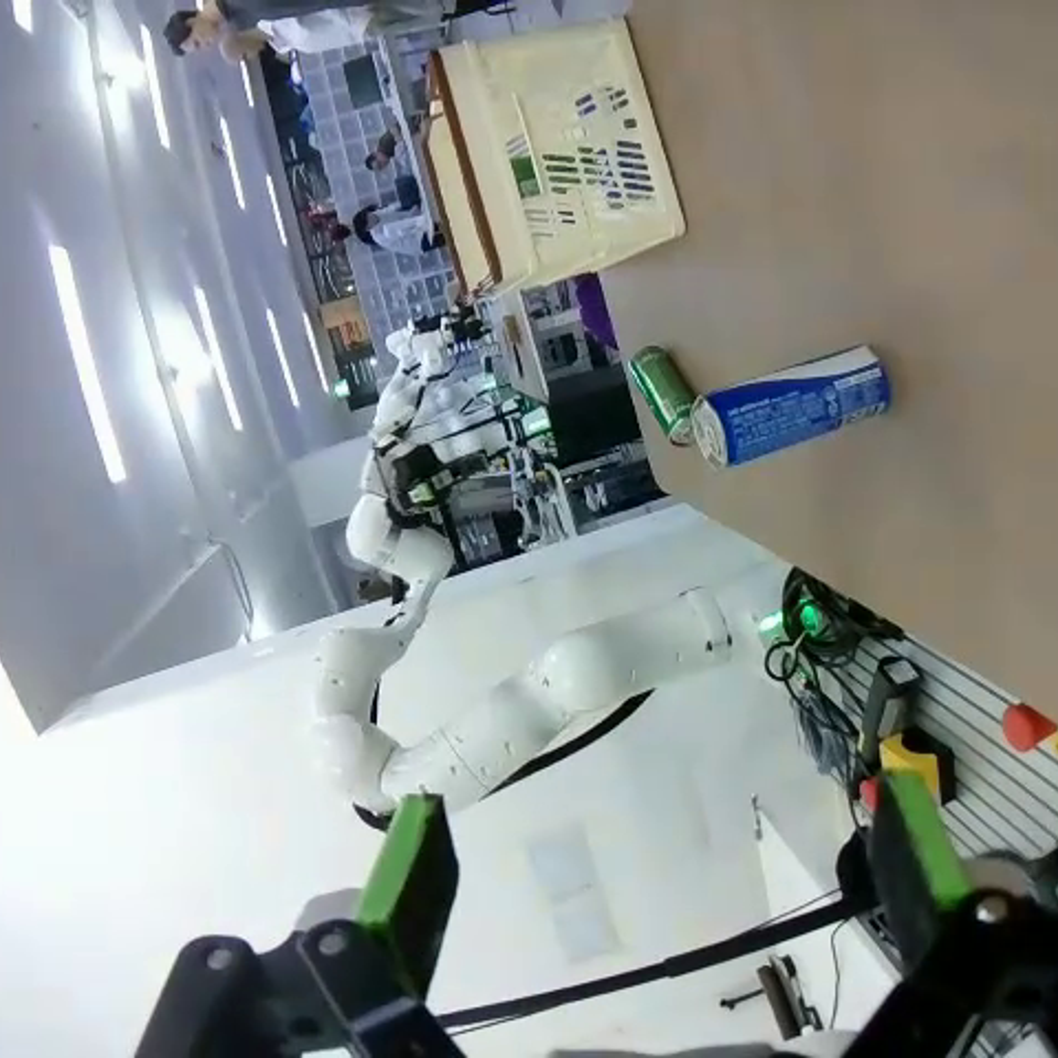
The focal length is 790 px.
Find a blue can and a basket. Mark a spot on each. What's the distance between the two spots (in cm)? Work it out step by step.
Blue can: pixel (799, 408), depth ≈ 50.4 cm
Basket: pixel (558, 142), depth ≈ 71.6 cm
Gap in the image plane ≈ 35.5 cm
Depth gap = 71.6 − 50.4 = 21.2 cm
Total distance = √(gap in the image plane² + depth gap²) = √(35.5² + 21.2²) = 41.3 cm
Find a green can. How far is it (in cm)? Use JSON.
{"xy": [662, 395], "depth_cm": 91.4}
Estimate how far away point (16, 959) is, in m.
1.850
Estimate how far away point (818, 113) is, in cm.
47.1
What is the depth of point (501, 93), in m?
0.678
